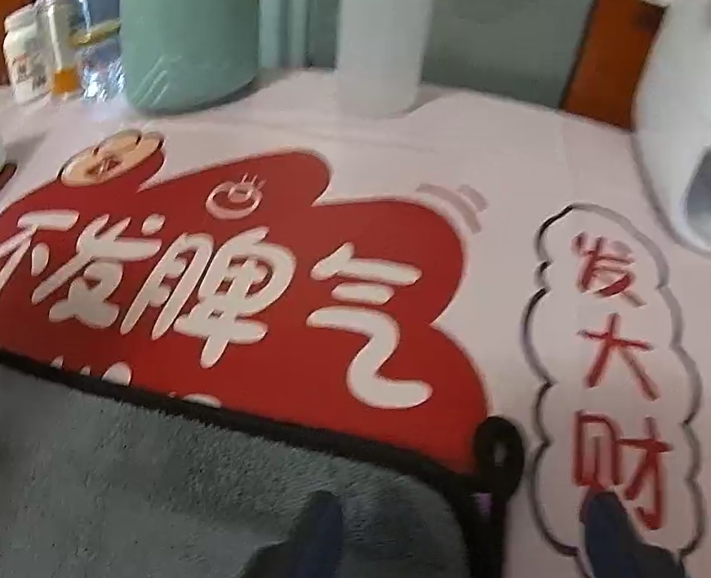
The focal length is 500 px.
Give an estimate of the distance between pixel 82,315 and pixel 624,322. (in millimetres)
262 mm.

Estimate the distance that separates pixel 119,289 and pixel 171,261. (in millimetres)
30 mm.

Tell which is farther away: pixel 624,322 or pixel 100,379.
Pixel 624,322.

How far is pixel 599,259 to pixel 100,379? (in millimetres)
248 mm.

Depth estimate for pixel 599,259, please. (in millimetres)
245 mm.

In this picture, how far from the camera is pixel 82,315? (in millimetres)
217 mm.

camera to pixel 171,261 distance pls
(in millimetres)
240 mm.

